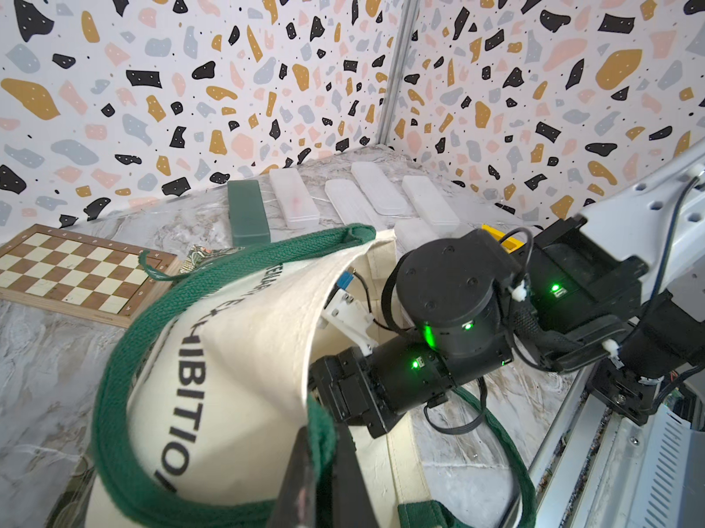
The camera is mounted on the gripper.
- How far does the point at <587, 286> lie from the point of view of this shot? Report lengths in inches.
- Approximately 8.5 inches.
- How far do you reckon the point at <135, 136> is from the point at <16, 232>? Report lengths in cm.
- Approximately 24.8 centimeters.
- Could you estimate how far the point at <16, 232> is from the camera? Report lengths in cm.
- Approximately 45.9 centimeters.
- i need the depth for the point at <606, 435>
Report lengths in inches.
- Approximately 16.3 inches.
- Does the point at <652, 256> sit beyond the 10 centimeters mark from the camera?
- Yes.
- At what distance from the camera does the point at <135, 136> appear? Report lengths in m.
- Approximately 0.522 meters.
